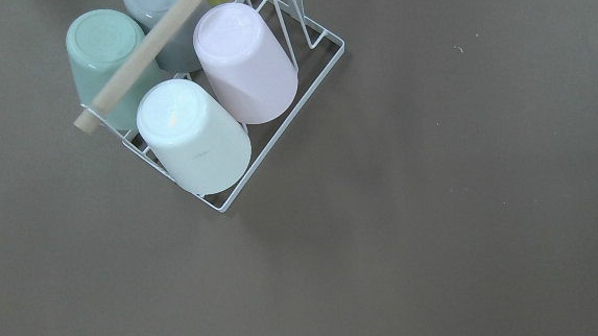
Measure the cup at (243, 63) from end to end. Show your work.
True size ≈ 10.0 cm
Edges: (209, 10), (278, 116)
Size in the image = √((278 − 209)² + (116 − 10)²) = 126 px
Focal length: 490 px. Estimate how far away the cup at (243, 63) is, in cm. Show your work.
Distance = focal length × true size / size in the image = 490 × 10.0 / 126 = 38.9 cm
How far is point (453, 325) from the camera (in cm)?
47.8
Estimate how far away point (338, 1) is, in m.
0.545
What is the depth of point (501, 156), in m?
0.510
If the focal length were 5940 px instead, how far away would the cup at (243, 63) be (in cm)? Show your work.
Distance = focal length × true size / size in the image = 5940 × 10.0 / 126 = 471.4 cm
